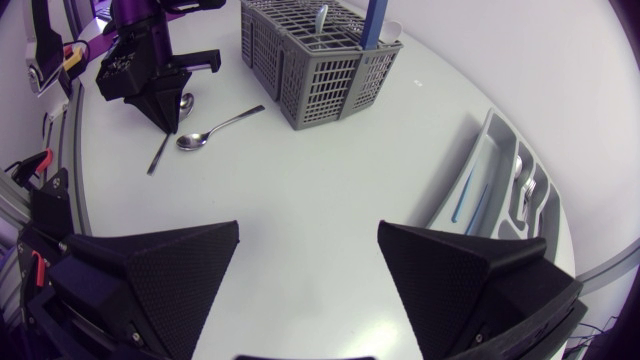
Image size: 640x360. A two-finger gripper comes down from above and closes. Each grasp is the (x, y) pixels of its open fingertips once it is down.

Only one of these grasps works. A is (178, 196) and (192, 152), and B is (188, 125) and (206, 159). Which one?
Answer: B

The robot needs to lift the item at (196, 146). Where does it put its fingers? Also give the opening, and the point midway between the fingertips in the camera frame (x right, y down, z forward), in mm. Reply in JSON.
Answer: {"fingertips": [[190, 130], [201, 155]], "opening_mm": 46, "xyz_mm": [-143, -33, 256]}

